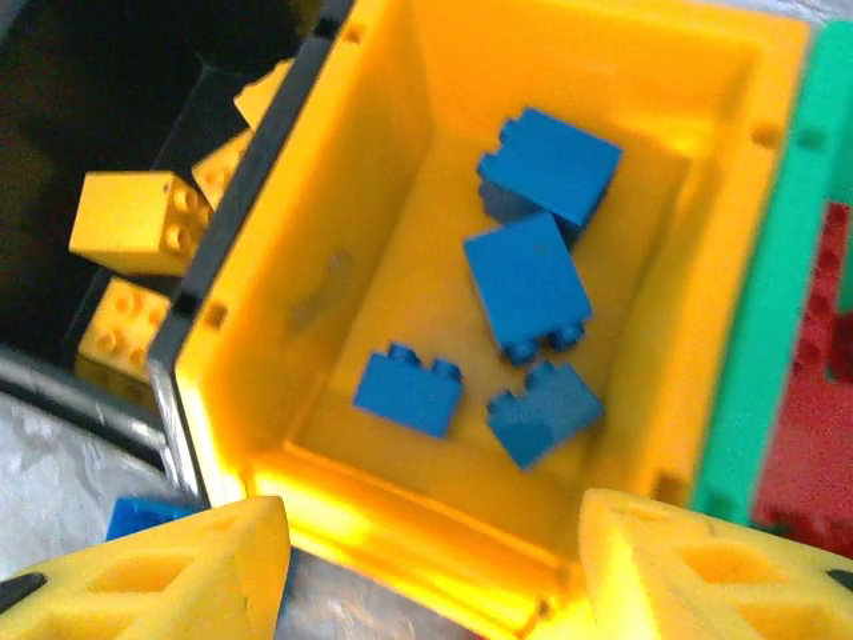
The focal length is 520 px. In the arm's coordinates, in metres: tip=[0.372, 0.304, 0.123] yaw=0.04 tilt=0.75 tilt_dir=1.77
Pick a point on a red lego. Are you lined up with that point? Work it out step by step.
Red lego: pixel (807, 480)
Where the gripper would land if lowered vertically: (474, 497)
Error right in the image ~ 0.096 m
Error up in the image ~ 0.004 m
Image right, in the arm's axes = (cos(yaw), sin(yaw)) = (cos(0.04), sin(0.04)) = (0.999, 0.040)
Image up, in the arm's axes = (-sin(yaw), cos(yaw)) = (-0.040, 0.999)
Move = error right * image right + error up * image up = 0.096 * (0.999, 0.040) + 0.004 * (-0.040, 0.999) = (0.096, 0.008) m
New position = tip + move = (0.372, 0.304) + (0.096, 0.008) = (0.468, 0.312) m
Distance to move = sqrt(0.096**2 + 0.008**2) = 0.096 m
Lined up (within 0.02 m)? 0.096 >= 0.02, so no
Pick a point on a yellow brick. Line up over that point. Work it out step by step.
Yellow brick: pixel (128, 316)
Where the gripper would land if lowered vertically: (474, 497)
Error right in the image ~ -0.128 m
Error up in the image ~ 0.068 m
Image right, in the arm's axes = (cos(yaw), sin(yaw)) = (cos(0.04), sin(0.04)) = (0.999, 0.040)
Image up, in the arm's axes = (-sin(yaw), cos(yaw)) = (-0.040, 0.999)
Move = error right * image right + error up * image up = -0.128 * (0.999, 0.040) + 0.068 * (-0.040, 0.999) = (-0.131, 0.063) m
New position = tip + move = (0.372, 0.304) + (-0.131, 0.063) = (0.241, 0.367) m
Distance to move = sqrt((-0.131)**2 + 0.063**2) = 0.145 m
Lined up already (within 0.02 m)? 0.145 >= 0.02, so no
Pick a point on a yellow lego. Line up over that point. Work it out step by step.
Yellow lego: pixel (140, 223)
Where the gripper would land if lowered vertically: (474, 497)
Error right in the image ~ -0.119 m
Error up in the image ~ 0.101 m
Image right, in the arm's axes = (cos(yaw), sin(yaw)) = (cos(0.04), sin(0.04)) = (0.999, 0.040)
Image up, in the arm's axes = (-sin(yaw), cos(yaw)) = (-0.040, 0.999)
Move = error right * image right + error up * image up = -0.119 * (0.999, 0.040) + 0.101 * (-0.040, 0.999) = (-0.123, 0.096) m
New position = tip + move = (0.372, 0.304) + (-0.123, 0.096) = (0.249, 0.400) m
Distance to move = sqrt((-0.123)**2 + 0.096**2) = 0.156 m
Lined up already (within 0.02 m)? 0.156 >= 0.02, so no
